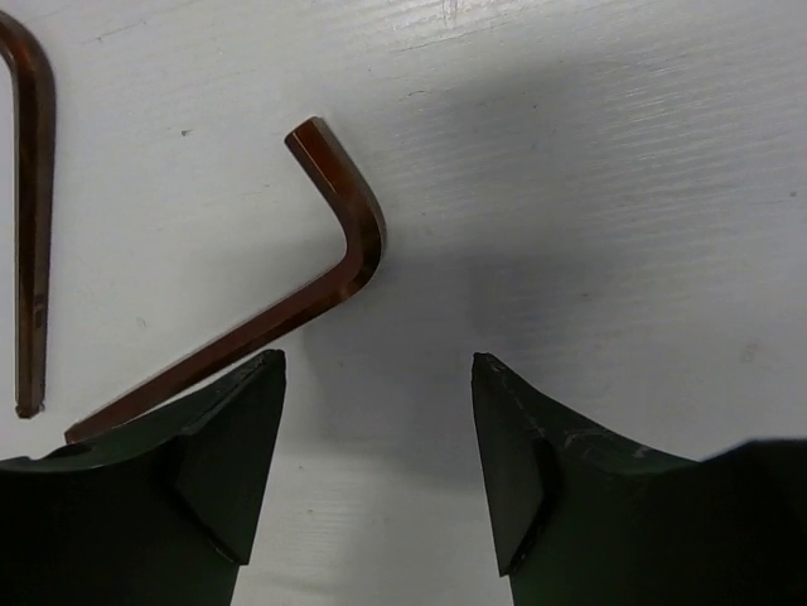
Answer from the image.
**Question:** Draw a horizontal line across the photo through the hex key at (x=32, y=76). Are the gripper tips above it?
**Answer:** no

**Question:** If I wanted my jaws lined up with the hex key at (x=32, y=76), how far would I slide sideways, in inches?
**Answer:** left 3.8

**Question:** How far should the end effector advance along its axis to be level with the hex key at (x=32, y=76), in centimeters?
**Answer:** 5.6

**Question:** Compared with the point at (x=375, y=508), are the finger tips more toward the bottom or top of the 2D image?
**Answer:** top

